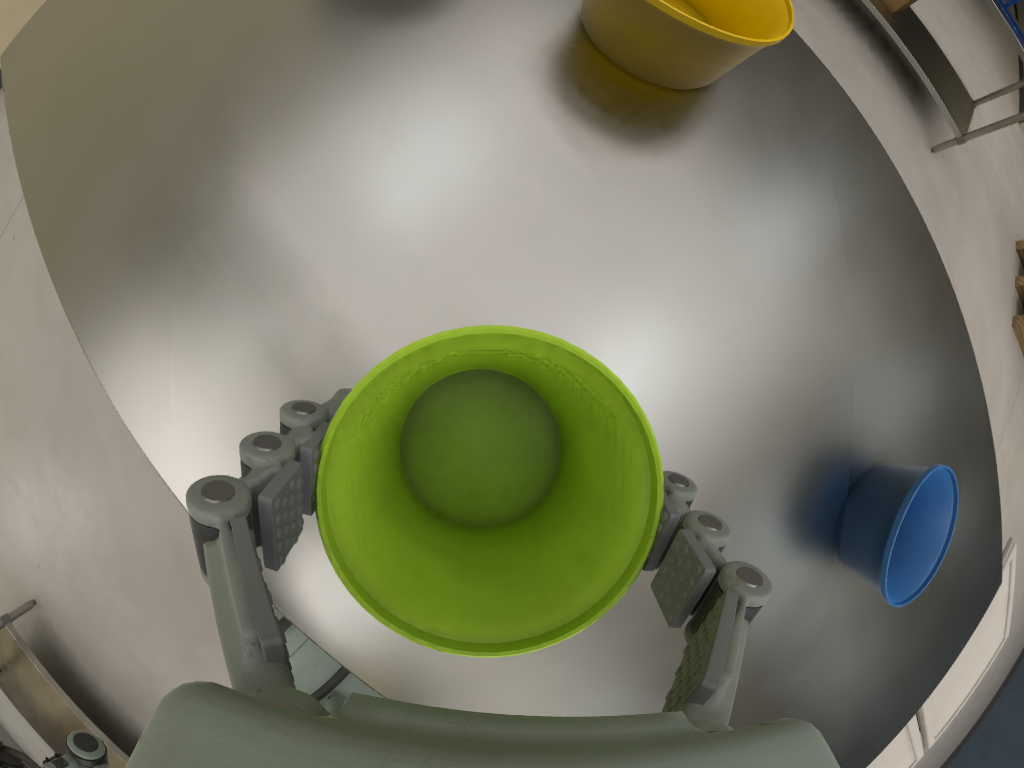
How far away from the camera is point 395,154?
0.248 meters

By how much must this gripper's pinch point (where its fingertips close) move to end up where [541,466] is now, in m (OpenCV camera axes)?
(0.021, 0.014, 0.055)

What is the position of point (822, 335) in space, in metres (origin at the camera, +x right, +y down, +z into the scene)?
(0.253, -0.040, 0.291)

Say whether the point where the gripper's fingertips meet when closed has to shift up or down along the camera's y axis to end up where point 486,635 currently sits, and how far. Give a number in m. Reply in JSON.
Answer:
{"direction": "down", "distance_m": 0.054}

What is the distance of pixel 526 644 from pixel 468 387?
11.5 cm

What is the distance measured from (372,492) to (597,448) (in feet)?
0.271

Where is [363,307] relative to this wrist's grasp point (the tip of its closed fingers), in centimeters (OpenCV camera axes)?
(-8.3, -7.1, 10.4)

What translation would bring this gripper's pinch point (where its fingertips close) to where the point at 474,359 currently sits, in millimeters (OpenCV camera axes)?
(-6, -34, 4)

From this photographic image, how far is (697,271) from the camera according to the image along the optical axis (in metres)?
0.275

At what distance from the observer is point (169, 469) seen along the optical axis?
23.9 cm

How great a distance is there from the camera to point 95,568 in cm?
100.4

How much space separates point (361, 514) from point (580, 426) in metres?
0.087

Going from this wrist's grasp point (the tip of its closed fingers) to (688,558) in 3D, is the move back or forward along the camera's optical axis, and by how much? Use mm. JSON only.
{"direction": "back", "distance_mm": 48}

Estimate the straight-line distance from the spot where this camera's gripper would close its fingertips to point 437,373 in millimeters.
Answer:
40

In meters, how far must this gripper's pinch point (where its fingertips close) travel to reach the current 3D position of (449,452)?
0.055

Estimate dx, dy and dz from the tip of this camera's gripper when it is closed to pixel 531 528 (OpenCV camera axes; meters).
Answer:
(0.016, 0.039, 0.038)

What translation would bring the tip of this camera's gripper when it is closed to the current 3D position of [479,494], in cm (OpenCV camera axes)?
(-0.8, 2.7, 5.2)

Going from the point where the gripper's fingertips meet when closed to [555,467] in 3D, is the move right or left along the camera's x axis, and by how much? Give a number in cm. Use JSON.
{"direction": "right", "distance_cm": 2.8}

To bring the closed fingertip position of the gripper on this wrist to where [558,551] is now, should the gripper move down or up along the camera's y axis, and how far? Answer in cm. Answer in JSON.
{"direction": "down", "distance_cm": 3.9}

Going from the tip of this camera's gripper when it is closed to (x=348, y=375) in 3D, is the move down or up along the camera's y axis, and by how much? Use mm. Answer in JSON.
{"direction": "up", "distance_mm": 30}
